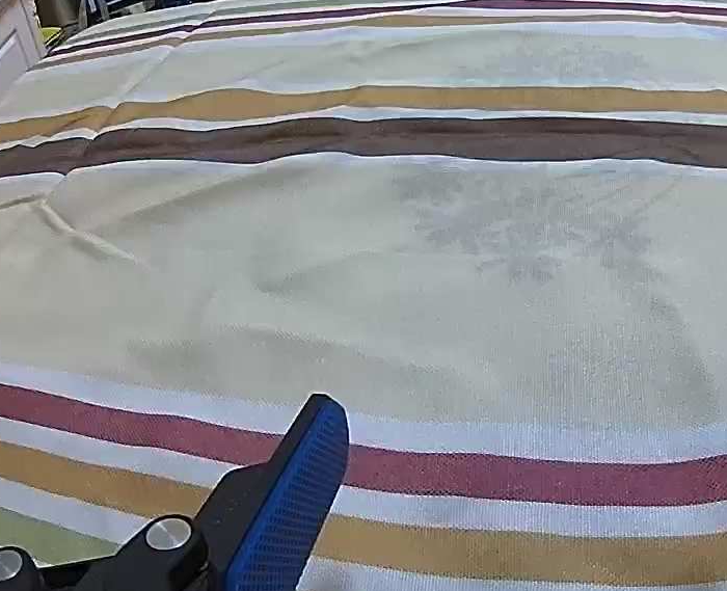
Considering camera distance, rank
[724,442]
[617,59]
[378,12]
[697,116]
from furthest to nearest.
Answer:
[378,12] → [617,59] → [697,116] → [724,442]

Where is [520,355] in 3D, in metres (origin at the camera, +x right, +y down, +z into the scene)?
(0.042, 0.017, 0.169)

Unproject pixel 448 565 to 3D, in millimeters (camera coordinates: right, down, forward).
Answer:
(16, 61, 134)

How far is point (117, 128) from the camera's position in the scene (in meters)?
0.305

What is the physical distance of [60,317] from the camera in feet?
0.708

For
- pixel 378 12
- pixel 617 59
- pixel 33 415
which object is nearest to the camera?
pixel 33 415

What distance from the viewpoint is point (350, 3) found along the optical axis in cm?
36.9

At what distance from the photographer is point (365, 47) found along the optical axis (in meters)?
0.316

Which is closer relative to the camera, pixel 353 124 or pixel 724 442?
pixel 724 442

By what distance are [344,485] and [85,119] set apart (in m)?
0.264

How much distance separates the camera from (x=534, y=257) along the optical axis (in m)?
0.192

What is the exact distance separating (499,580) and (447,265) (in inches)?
3.92

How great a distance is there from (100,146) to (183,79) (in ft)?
0.212

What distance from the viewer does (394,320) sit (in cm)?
18.6

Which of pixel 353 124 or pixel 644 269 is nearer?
pixel 644 269

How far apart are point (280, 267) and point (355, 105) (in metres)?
0.101

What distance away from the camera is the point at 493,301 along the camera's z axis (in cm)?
18.3

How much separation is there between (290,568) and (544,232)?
0.142 m

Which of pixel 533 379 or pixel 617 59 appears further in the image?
pixel 617 59

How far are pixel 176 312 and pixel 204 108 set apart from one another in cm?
13.5

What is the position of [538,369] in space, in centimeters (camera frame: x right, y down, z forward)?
(4.6, 2.0, 16.4)

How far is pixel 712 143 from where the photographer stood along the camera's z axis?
21.3 centimetres

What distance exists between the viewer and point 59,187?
27.6 centimetres
